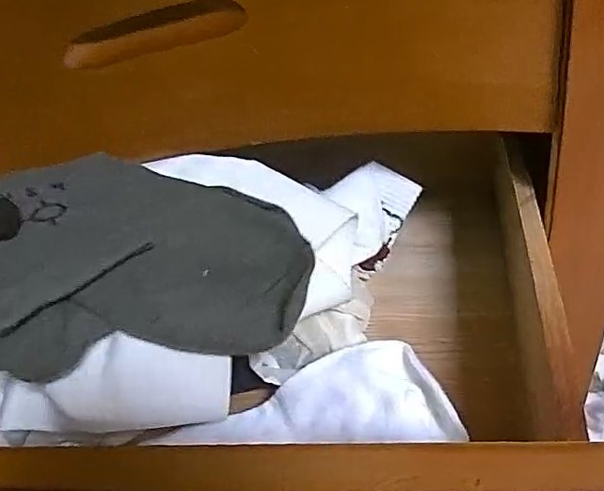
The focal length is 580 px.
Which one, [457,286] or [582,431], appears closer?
[582,431]

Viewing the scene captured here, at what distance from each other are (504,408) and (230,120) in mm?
200

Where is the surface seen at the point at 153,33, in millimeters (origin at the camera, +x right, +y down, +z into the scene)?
(-75, -111, 273)

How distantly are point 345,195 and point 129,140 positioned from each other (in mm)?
124

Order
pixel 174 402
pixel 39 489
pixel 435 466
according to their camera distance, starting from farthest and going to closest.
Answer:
pixel 174 402
pixel 39 489
pixel 435 466

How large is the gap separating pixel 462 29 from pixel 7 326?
0.759 ft

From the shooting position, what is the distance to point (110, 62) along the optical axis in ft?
0.93

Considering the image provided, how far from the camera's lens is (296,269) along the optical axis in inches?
10.22

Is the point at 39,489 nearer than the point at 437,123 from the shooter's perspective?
Yes

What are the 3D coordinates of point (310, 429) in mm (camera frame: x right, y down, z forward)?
(4, 85, 259)

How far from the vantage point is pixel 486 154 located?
392 millimetres

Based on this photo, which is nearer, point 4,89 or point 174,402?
point 174,402

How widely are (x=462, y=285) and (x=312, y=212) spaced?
10.3 centimetres

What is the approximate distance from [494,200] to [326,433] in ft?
0.74

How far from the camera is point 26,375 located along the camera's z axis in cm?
22.0

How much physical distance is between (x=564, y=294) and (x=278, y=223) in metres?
0.17

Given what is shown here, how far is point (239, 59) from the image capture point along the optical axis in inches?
10.83

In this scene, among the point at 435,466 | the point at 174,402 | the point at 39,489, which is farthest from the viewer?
the point at 174,402

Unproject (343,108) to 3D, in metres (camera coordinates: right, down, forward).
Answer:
(0.018, -0.069, 0.284)

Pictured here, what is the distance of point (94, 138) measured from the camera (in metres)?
0.31

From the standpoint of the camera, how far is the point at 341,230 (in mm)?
301

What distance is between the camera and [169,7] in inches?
10.39

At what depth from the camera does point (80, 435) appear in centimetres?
24.9
